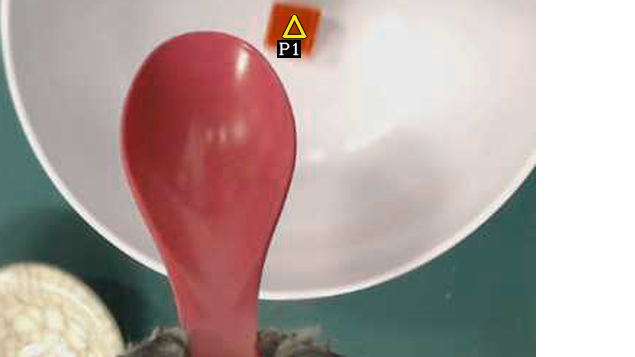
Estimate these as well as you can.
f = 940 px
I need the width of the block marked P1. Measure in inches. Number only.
0.6
